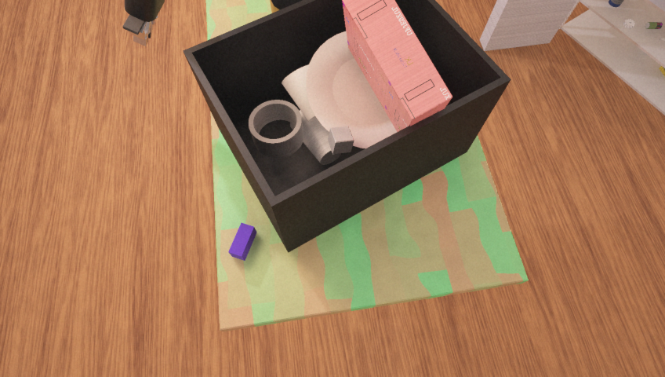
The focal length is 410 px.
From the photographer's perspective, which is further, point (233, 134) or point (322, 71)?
point (322, 71)

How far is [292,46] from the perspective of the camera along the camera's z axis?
29.12 inches

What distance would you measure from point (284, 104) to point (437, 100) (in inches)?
11.73

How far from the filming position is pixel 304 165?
79.8 centimetres

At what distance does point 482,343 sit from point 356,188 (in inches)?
37.69

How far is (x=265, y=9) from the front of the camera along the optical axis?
38.20 inches

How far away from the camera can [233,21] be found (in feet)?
3.13

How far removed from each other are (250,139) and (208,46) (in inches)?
8.65

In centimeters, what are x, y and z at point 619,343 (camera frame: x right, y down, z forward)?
(92.4, 49.9, 132.7)

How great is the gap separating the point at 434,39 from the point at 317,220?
1.219ft

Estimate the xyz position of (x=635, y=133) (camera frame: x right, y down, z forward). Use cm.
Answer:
(121.6, -22.2, 165.2)

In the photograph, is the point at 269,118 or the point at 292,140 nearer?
the point at 292,140

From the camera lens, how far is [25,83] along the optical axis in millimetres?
1750

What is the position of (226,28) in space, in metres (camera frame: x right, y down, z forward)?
(-0.244, -0.367, 0.946)

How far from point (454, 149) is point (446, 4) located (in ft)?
4.81

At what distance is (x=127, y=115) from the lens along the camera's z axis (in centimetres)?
168.4

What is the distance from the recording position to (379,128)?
70.3cm

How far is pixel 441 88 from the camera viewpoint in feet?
1.76

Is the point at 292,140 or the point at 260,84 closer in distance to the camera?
the point at 292,140

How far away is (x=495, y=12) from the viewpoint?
5.505ft

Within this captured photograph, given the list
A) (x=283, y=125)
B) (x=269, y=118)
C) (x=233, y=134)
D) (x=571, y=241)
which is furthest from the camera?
(x=571, y=241)

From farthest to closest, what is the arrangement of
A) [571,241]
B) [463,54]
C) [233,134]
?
[571,241]
[463,54]
[233,134]

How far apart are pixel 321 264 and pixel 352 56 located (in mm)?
369
